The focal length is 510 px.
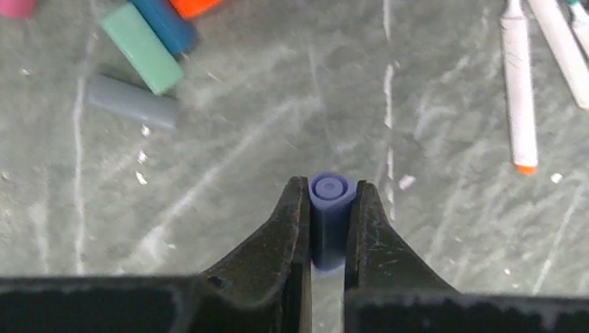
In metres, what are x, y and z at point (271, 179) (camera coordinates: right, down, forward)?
(-0.009, 0.005, 0.225)

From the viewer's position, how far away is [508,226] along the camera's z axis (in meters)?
0.296

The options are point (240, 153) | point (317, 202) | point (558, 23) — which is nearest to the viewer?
point (317, 202)

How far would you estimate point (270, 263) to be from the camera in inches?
3.44

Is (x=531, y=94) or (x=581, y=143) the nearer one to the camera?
(x=531, y=94)

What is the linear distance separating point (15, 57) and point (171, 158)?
0.062m

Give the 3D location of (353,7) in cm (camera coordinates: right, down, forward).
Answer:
(2.5, -6.5, 20.2)

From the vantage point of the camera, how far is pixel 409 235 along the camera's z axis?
27.0cm

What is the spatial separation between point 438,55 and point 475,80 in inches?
1.09

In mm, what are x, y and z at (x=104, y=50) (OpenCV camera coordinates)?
(-64, -40, 180)

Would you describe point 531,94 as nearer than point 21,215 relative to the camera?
No

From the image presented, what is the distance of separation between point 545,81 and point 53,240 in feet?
0.797

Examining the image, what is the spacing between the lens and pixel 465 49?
0.755 ft

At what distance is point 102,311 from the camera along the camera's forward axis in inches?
1.40

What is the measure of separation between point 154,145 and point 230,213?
0.046m

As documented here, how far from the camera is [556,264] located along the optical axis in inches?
13.09

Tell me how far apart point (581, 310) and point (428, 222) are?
0.807ft

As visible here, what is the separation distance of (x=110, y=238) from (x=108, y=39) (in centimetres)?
8.0

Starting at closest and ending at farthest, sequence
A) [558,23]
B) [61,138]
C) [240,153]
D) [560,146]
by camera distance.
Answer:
[61,138]
[240,153]
[558,23]
[560,146]

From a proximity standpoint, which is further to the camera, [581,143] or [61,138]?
[581,143]

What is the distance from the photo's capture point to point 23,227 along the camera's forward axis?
0.199 meters

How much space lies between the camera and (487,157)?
0.266 meters

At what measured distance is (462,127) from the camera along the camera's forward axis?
0.821ft
